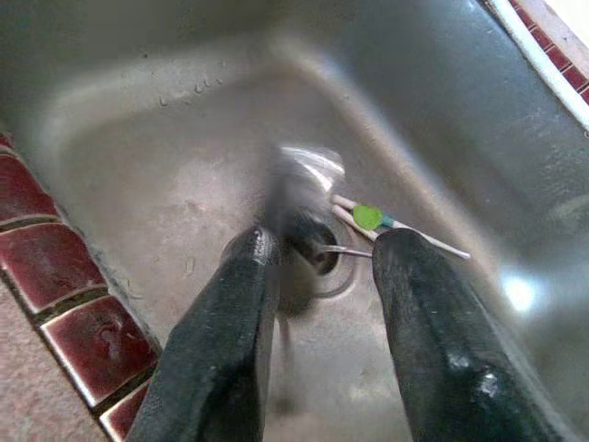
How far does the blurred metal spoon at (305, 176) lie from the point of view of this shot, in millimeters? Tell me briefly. 317 mm, roughly.
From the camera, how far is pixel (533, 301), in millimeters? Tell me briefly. Pixel (533, 301) sits about 319 mm away.
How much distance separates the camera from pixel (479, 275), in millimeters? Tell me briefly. Somewhere near 341 mm.
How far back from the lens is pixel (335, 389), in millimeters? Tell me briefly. Pixel (335, 389) sits about 264 mm away.
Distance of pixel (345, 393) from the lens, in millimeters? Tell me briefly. That's 265 mm.
